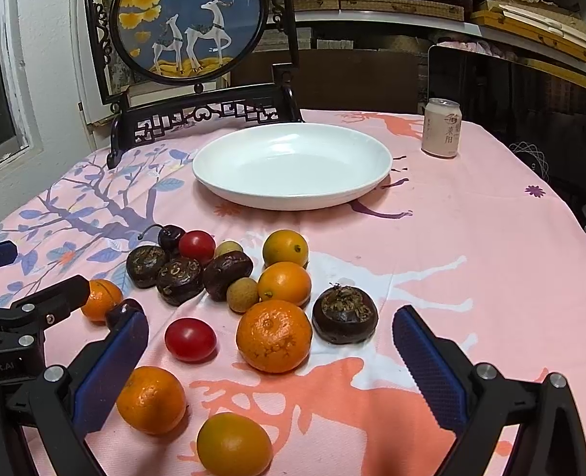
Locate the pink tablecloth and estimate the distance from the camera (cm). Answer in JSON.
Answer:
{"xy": [493, 258], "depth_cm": 23.6}

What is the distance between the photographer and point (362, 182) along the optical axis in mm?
354

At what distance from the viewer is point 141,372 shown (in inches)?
5.36

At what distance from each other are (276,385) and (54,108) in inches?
59.74

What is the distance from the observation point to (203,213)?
32.3 cm

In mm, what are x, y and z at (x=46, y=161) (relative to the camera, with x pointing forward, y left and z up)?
(987, 1135, 346)

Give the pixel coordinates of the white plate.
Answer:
(293,195)

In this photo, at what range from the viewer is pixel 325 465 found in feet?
0.40

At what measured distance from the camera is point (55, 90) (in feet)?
3.04

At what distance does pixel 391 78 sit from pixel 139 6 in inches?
38.91

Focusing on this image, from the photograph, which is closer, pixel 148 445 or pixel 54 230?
pixel 148 445

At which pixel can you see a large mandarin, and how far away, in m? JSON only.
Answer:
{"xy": [274, 336], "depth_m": 0.160}

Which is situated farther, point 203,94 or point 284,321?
point 203,94

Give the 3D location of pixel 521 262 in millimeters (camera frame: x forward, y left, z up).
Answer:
(225, -222, -26)

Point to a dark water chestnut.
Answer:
(345, 314)

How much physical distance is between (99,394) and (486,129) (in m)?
1.33

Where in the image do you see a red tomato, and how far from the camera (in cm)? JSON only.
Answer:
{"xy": [190, 338], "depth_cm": 16.9}

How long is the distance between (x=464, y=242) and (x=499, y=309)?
8.6cm

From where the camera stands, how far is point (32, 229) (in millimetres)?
320

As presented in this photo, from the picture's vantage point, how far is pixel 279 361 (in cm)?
15.8

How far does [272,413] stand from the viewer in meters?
0.15

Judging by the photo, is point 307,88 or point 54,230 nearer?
point 54,230
